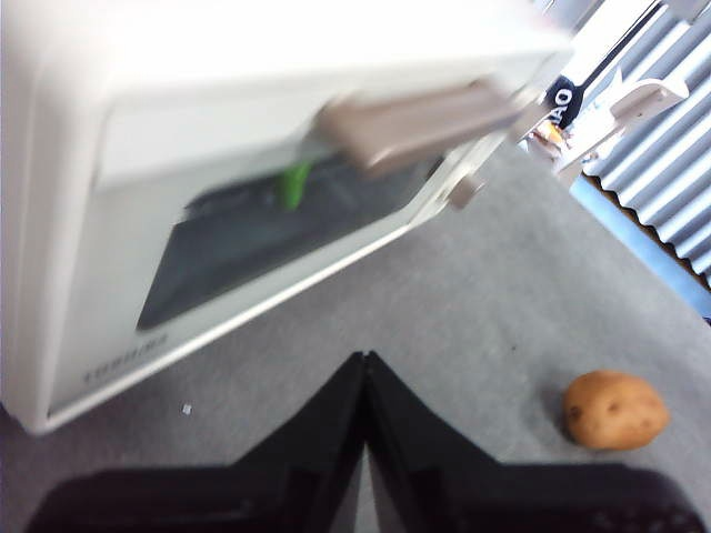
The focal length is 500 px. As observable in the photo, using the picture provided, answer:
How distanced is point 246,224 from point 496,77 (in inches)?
6.20

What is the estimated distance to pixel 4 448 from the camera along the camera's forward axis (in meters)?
0.230

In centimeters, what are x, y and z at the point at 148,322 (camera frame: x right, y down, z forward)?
(-9.0, 2.3, 21.1)

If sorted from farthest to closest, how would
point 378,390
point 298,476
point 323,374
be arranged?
point 323,374, point 378,390, point 298,476

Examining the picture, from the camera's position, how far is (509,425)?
1.287 feet

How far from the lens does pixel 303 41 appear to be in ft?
0.486

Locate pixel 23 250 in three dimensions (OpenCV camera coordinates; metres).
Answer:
(-0.096, -0.005, 0.143)

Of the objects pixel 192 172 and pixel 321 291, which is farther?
pixel 321 291

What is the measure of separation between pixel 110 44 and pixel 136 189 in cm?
3.9

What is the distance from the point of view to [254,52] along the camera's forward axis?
0.133 m

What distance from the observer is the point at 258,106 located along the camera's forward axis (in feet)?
0.469

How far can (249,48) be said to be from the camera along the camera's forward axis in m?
0.132

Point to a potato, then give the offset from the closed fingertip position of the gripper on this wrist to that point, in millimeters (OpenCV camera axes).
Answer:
[614,410], offset (192, 80, 266)

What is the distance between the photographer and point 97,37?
10.6 centimetres

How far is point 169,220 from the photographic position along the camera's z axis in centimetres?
15.9

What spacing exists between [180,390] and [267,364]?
55 millimetres

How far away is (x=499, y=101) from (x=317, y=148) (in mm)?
109

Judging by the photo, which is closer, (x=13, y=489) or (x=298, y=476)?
(x=298, y=476)
